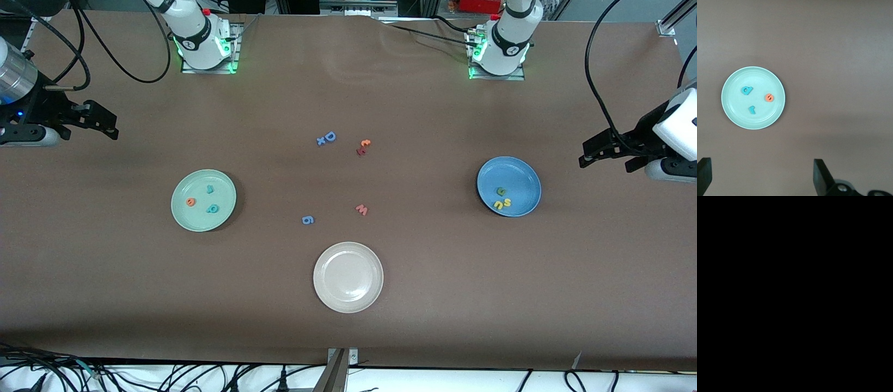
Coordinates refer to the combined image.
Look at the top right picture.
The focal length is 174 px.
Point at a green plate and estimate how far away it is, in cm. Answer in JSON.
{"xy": [734, 112], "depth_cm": 55.9}
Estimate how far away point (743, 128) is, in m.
0.578
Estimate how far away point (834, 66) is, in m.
0.549
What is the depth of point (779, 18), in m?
0.529
